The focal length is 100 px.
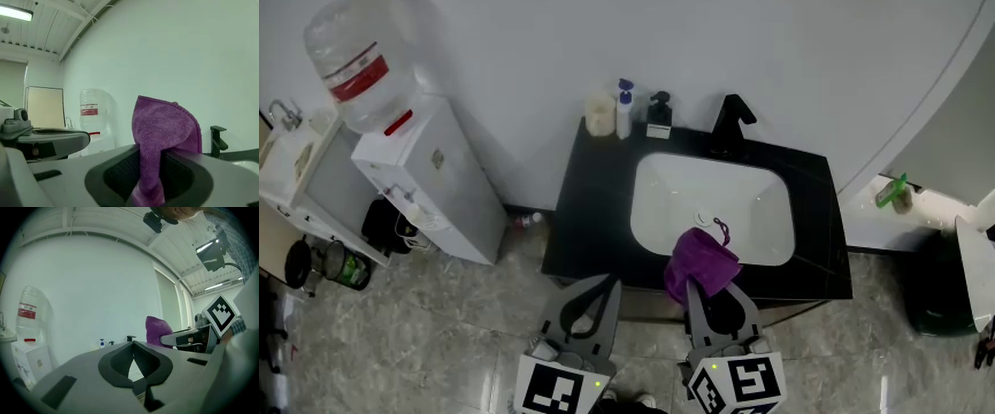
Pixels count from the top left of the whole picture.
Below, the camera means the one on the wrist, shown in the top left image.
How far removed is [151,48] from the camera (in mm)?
705

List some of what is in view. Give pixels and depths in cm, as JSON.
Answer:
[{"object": "cloth", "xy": [163, 133], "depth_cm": 8.8}]

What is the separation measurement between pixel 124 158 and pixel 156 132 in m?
0.040

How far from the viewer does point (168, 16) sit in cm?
58.7

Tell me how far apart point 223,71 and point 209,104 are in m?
0.222

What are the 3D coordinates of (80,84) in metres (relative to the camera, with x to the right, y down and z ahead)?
(-0.875, -0.331, 1.625)

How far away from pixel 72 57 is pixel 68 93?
87.5 centimetres

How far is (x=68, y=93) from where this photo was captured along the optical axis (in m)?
2.097

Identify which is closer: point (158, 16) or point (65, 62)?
point (158, 16)

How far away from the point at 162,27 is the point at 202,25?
1.075 ft

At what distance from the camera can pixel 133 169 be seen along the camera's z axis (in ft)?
0.285

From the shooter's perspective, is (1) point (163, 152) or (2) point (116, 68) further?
(2) point (116, 68)

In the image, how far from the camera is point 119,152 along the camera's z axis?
0.086 meters

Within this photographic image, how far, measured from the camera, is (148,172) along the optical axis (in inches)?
3.47

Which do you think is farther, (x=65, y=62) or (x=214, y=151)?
(x=65, y=62)

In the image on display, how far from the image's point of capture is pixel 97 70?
124.4cm

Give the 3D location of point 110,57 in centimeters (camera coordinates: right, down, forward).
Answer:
(-23.6, -52.6, 106.1)

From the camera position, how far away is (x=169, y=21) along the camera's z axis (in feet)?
1.930
